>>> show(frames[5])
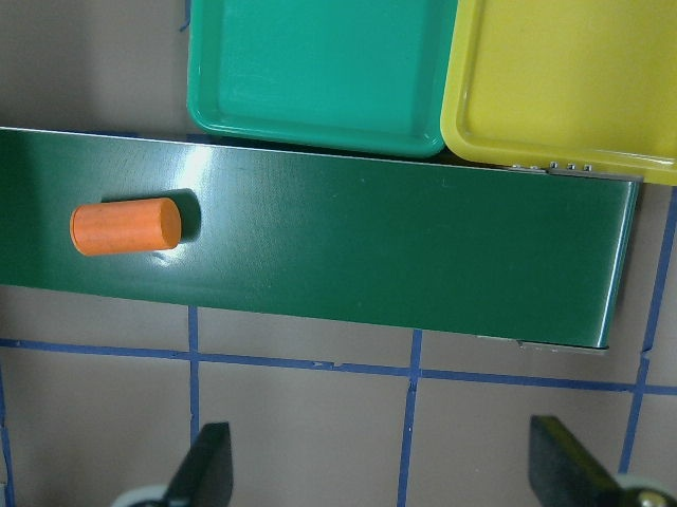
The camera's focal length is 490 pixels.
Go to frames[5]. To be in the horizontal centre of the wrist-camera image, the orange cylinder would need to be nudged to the right.
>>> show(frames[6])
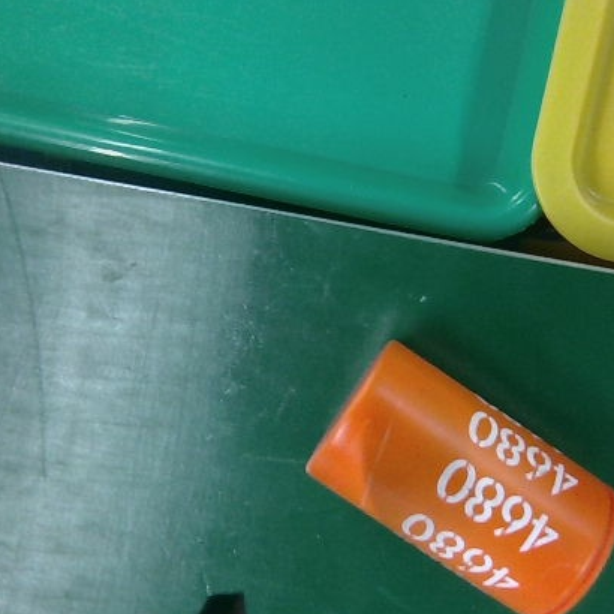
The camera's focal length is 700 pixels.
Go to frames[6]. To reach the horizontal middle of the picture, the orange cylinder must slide left.
